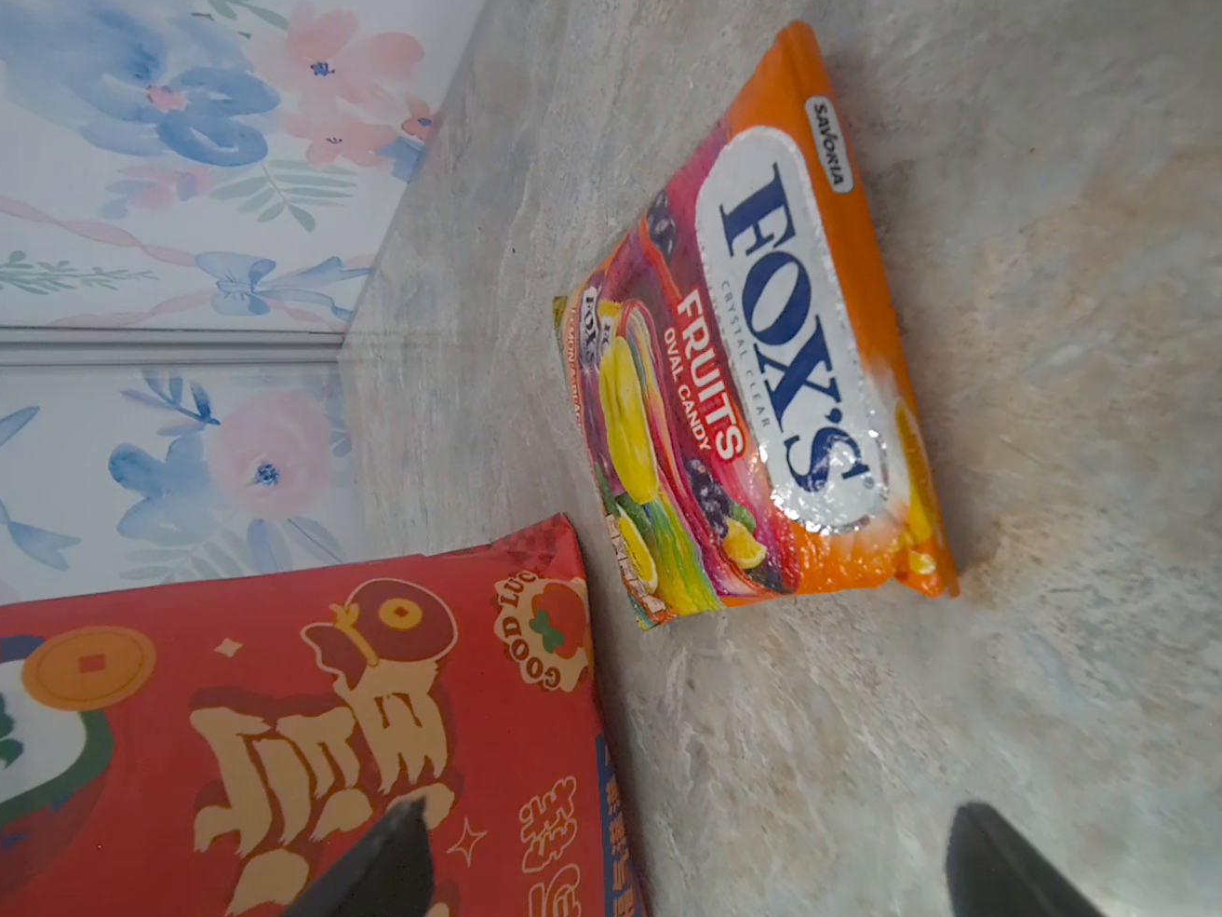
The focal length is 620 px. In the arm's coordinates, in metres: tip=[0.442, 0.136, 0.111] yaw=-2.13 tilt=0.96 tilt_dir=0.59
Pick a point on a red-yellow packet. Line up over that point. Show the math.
Red-yellow packet: at (729, 331)
Spot straight below the gripper: (990, 669)
Gap right in the image ≈ -0.057 m
Gap up in the image ≈ 0.079 m
Image right, in the arm's axes = (cos(yaw), sin(yaw)) = (cos(-2.13), sin(-2.13)) = (-0.531, -0.848)
Image up, in the arm's axes = (-sin(yaw), cos(yaw)) = (0.848, -0.531)
Move = gap right × image right + gap up × image up = -0.057 × (-0.531, -0.848) + 0.079 × (0.848, -0.531) = (0.097, 0.006) m
Target = tip + move = (0.442, 0.136) + (0.097, 0.006) = (0.539, 0.142) m
Length of the move = √(0.097² + 0.006²) = 0.097 m
Lined up already (within 0.02 m)? 0.097 ≥ 0.02, so no
